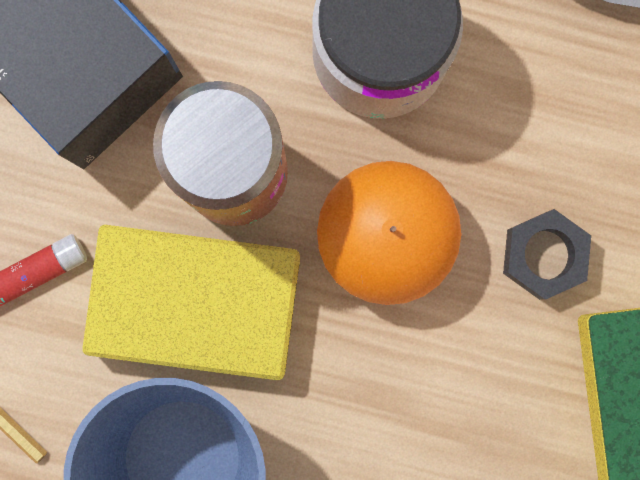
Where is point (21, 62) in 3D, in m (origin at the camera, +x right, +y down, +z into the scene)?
(-0.134, -0.080, 0.651)

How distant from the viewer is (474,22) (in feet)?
2.38

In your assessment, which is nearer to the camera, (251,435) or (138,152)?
(251,435)

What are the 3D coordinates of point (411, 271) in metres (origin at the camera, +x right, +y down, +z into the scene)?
(0.042, 0.014, 0.663)

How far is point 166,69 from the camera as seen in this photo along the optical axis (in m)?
0.68

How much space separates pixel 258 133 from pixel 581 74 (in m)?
0.21

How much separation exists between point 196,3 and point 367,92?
126 millimetres

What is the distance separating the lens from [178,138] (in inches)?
23.18

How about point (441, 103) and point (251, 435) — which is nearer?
point (251, 435)

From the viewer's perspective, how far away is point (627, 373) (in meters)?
0.69

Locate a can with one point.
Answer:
(222, 152)

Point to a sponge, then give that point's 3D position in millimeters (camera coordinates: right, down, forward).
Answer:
(191, 302), at (-61, 30, 689)

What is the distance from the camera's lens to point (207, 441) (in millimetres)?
713

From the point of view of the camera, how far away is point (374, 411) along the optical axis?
718mm

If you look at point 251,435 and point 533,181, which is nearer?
point 251,435

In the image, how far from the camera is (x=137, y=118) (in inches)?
28.36

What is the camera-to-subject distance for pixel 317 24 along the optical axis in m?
0.65

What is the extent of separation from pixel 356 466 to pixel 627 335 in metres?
0.15
